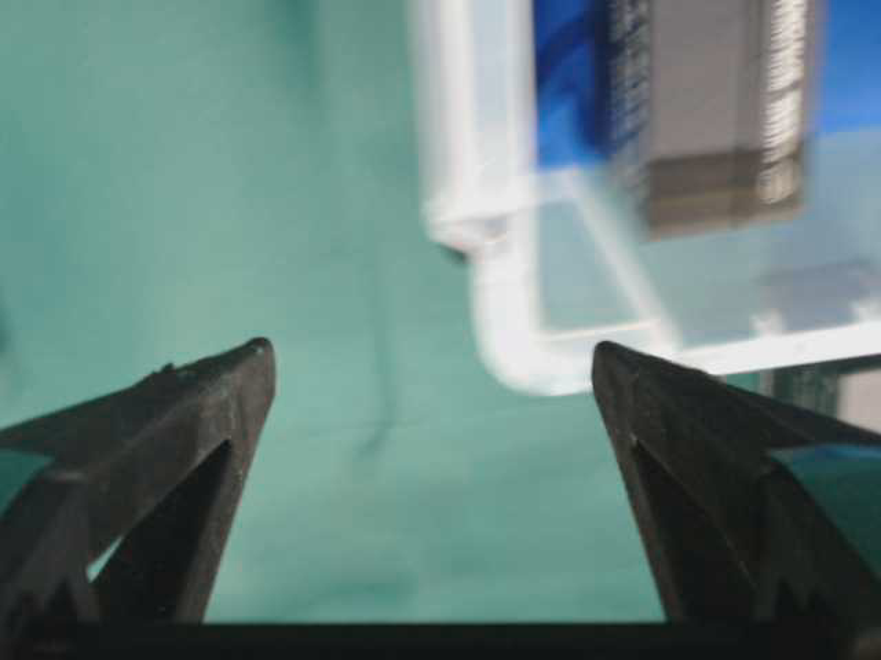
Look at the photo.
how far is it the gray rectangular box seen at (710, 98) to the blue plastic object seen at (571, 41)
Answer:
9 centimetres
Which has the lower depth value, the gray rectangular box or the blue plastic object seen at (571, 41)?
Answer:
the gray rectangular box
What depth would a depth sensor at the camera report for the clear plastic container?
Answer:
30 centimetres
